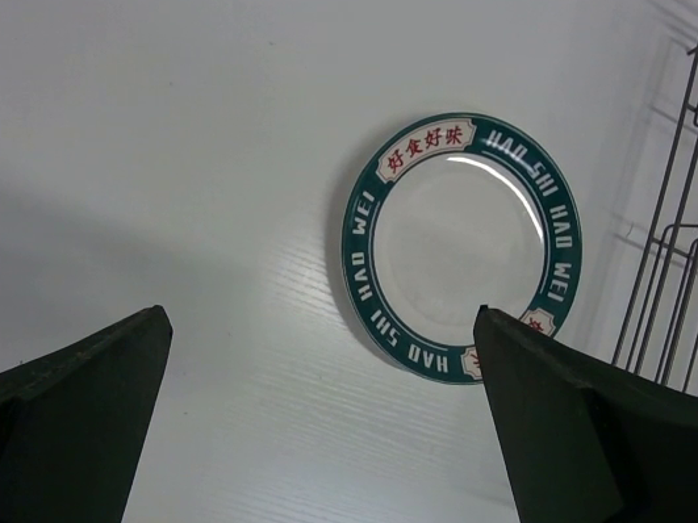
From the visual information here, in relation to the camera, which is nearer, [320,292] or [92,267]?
[92,267]

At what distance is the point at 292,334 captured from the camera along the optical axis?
12.73 inches

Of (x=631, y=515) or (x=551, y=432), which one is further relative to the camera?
(x=551, y=432)

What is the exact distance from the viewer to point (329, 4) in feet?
1.079

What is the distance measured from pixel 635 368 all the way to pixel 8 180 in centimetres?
44.4

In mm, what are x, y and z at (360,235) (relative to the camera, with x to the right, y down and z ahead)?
(7, -16, 326)

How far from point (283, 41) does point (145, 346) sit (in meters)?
0.250

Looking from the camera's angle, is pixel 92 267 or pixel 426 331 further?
pixel 426 331

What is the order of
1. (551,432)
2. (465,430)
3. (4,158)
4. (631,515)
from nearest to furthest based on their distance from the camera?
(631,515)
(551,432)
(4,158)
(465,430)

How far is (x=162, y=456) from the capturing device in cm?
30.1

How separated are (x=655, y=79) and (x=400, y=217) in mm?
247

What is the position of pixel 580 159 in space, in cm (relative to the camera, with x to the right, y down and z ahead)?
(17.3, -7.6, 38.5)

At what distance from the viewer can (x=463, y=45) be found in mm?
357

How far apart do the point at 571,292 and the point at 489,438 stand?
0.389ft

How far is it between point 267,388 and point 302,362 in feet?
0.089

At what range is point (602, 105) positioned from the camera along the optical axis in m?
0.391

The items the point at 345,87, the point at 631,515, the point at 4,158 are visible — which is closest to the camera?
the point at 631,515

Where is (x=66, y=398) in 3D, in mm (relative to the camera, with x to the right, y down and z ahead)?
(-51, 25, 92)

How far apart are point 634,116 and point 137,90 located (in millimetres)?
362

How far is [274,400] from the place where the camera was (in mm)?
320

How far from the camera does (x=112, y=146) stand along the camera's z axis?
29.2 centimetres

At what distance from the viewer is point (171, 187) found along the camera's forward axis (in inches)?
11.90

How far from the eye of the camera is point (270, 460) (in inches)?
12.59
